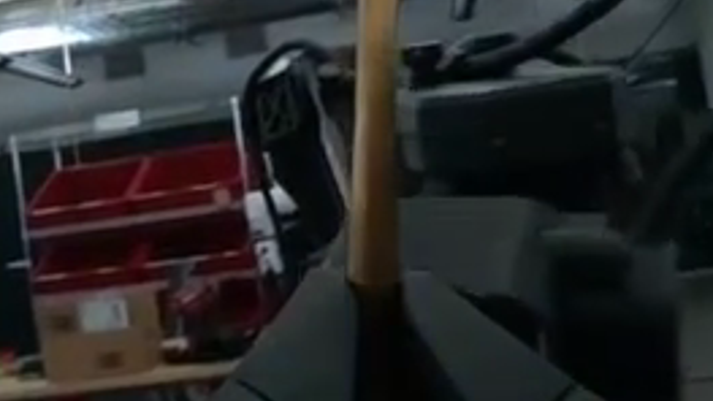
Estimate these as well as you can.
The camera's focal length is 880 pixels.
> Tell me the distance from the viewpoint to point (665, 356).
about 6.5 in
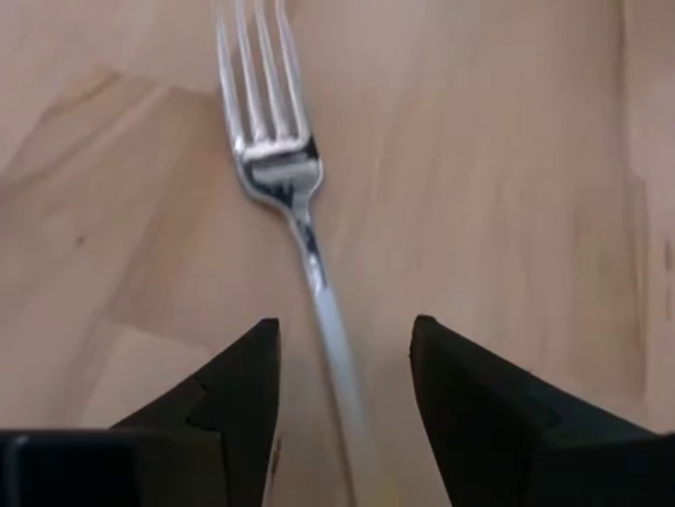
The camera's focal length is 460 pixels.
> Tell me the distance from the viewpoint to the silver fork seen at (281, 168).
about 5.3 in
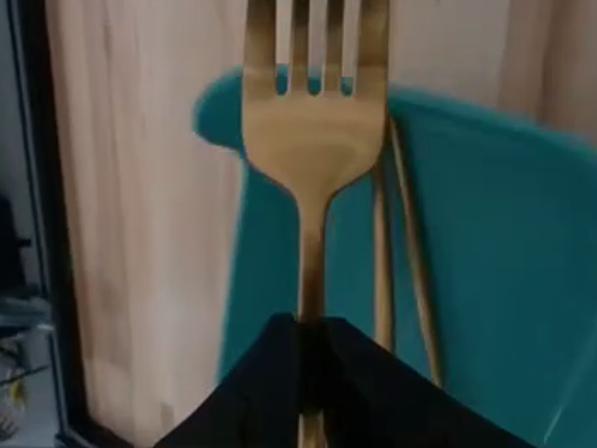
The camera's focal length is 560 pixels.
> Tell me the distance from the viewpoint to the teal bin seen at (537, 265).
about 7.9 in
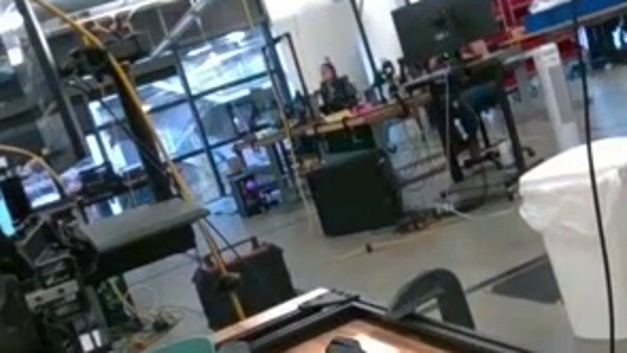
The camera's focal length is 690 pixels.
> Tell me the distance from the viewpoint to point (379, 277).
about 153.2 in
